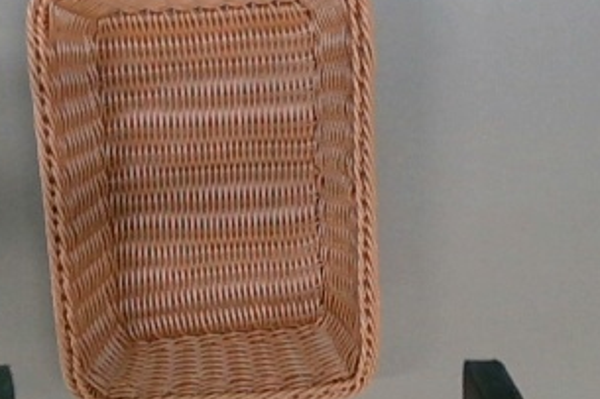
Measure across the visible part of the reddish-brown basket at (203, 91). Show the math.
Physical span ≈ 24.2 cm
Edges: (44, 195), (372, 178)
Span in the image = √((372 - 44)² + (195 - 178)²) = 328 px
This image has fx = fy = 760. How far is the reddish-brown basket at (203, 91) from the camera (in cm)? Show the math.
Distance from the camera = focal length × physical span / span in the image = 760 × 24.2 / 328 = 56.1 cm
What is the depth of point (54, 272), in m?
0.569
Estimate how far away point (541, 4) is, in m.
0.598
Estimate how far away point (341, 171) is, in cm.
58.3
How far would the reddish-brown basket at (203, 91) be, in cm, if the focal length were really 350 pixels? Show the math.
Distance from the camera = focal length × physical span / span in the image = 350 × 24.2 / 328 = 25.8 cm
